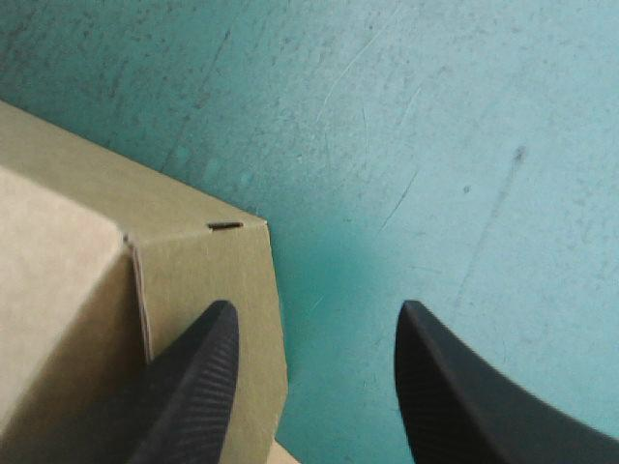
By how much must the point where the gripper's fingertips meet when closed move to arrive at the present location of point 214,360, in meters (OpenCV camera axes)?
(-0.020, -0.002, -0.025)

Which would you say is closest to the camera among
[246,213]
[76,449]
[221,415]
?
[76,449]

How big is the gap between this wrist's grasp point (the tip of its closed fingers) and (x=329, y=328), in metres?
0.173

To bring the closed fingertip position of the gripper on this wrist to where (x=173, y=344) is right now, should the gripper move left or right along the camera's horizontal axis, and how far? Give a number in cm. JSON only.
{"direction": "left", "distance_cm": 2.8}

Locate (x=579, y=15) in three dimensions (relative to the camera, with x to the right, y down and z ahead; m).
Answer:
(0.161, -0.115, 0.286)

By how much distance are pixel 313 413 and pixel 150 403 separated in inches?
9.27

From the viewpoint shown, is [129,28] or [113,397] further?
[129,28]

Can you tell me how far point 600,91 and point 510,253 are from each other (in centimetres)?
11.0

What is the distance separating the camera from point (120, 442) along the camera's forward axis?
63mm

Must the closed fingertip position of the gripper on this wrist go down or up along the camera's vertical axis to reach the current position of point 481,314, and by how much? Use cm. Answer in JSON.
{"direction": "down", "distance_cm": 3.1}

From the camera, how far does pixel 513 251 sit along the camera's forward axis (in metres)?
0.286

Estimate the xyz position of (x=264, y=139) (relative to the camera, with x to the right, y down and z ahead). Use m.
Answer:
(-0.027, -0.043, 0.294)

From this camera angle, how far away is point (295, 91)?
0.964 feet

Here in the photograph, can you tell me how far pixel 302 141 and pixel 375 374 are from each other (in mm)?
148

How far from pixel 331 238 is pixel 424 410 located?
0.645 ft

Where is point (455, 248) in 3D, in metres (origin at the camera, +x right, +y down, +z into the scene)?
(0.088, 0.024, 0.287)

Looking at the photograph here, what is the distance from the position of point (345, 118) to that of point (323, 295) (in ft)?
0.358

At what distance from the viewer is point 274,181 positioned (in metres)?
0.294

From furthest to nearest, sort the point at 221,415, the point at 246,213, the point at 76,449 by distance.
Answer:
the point at 246,213 > the point at 221,415 > the point at 76,449

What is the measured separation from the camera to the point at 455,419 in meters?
0.077

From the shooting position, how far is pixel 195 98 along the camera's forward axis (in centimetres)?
29.7

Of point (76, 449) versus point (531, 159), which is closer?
point (76, 449)

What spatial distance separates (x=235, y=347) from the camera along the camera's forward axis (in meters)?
0.117

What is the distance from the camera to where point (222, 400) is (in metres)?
0.106

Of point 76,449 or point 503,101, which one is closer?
point 76,449

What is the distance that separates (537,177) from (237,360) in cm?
23.3

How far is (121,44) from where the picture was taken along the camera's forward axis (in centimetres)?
29.9
